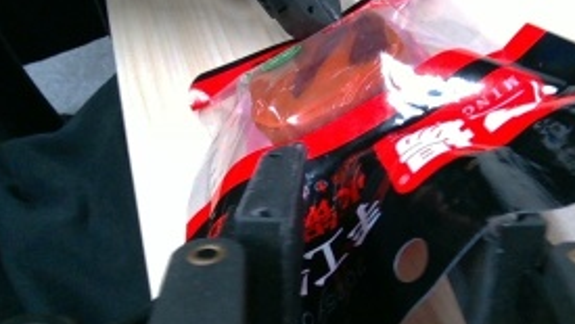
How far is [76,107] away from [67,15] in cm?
26.7

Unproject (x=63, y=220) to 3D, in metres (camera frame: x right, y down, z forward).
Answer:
(-0.114, 0.030, 0.244)

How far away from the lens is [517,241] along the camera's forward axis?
0.068 m

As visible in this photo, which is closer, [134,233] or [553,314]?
[553,314]

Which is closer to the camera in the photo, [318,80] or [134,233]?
[318,80]

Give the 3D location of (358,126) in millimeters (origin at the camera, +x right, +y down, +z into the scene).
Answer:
(16, -8, 98)

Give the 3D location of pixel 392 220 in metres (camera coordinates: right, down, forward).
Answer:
(0.020, 0.011, 0.084)

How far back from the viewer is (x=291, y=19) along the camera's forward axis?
18.2 centimetres

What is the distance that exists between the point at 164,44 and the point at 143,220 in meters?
0.101

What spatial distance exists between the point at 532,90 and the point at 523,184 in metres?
0.021

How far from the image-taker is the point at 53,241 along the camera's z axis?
0.781 feet

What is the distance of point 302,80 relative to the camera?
137mm

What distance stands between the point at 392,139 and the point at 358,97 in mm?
28

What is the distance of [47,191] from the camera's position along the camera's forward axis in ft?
0.868

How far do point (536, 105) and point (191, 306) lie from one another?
0.223 feet

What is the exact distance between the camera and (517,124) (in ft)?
0.262

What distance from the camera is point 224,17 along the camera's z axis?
9.10 inches

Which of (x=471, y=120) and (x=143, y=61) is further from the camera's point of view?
(x=143, y=61)

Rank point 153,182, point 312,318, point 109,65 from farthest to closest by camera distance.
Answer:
1. point 109,65
2. point 153,182
3. point 312,318

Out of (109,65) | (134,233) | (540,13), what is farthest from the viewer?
(109,65)

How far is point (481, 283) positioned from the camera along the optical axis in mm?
73

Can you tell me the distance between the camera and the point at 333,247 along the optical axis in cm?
8.7
